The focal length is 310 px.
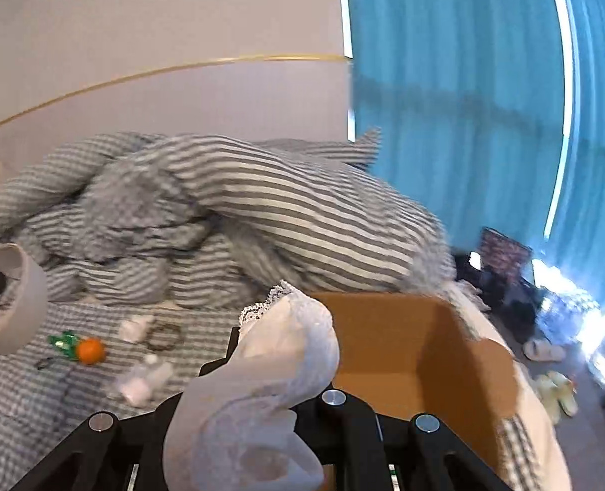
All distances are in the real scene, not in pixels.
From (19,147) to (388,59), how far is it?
6.769ft

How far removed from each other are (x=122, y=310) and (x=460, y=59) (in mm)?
1782

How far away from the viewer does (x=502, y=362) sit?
26.5cm

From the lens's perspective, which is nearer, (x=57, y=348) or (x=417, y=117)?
(x=57, y=348)

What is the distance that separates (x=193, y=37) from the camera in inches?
43.02

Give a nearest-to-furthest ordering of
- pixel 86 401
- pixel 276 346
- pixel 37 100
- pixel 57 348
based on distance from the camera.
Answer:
pixel 276 346 → pixel 86 401 → pixel 57 348 → pixel 37 100

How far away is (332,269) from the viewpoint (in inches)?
15.89

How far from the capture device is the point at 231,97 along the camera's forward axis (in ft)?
4.073

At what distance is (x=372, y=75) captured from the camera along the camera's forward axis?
1.283 m

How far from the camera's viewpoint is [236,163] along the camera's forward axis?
0.446 metres

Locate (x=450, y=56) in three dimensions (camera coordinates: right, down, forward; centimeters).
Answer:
(79.0, -95.8, 123.9)

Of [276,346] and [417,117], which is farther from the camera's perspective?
[417,117]

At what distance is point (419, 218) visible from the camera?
49.4 centimetres

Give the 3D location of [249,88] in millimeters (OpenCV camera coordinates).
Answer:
(-217, -695, 1231)

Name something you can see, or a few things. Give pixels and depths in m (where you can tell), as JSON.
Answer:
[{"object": "white lacy cloth", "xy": [264, 412]}, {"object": "box", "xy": [403, 346], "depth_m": 0.426}]

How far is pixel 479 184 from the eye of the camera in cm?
160.7

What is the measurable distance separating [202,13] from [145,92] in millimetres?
460

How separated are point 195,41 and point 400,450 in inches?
58.96
